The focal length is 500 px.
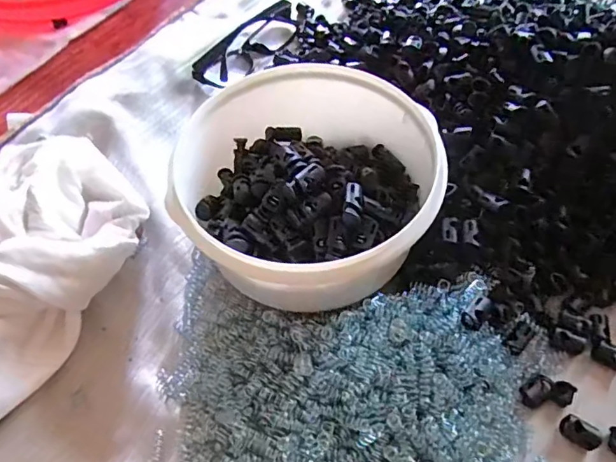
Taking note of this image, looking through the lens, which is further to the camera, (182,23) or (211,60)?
(182,23)

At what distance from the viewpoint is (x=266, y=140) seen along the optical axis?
37.2cm

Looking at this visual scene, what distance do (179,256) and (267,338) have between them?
9.4cm

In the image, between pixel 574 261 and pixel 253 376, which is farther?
pixel 574 261

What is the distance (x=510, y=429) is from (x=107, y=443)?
0.229m

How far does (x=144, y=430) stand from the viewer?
29.1cm

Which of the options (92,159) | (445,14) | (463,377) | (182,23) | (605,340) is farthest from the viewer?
(182,23)

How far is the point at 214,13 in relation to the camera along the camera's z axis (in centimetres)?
53.1

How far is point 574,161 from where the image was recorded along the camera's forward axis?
343 millimetres

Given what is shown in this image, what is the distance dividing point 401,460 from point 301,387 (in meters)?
0.065

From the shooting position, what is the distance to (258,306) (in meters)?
0.330

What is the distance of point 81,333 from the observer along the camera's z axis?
0.321m

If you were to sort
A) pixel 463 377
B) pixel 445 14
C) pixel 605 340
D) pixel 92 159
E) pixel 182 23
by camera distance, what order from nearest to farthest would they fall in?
pixel 463 377 → pixel 605 340 → pixel 92 159 → pixel 445 14 → pixel 182 23

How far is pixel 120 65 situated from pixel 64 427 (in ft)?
1.064

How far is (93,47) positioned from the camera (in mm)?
515

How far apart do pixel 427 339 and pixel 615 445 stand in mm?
123

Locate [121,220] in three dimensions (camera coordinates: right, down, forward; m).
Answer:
(-0.123, -0.007, 0.333)

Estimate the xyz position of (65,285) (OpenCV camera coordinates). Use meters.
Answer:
(-0.139, 0.031, 0.289)

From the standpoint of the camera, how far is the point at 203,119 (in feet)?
1.088

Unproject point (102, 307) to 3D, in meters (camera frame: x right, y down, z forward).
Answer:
(-0.137, 0.050, 0.335)

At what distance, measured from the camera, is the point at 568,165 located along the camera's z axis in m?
0.343

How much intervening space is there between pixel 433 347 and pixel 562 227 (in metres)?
0.133

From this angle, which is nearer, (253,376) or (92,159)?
(253,376)
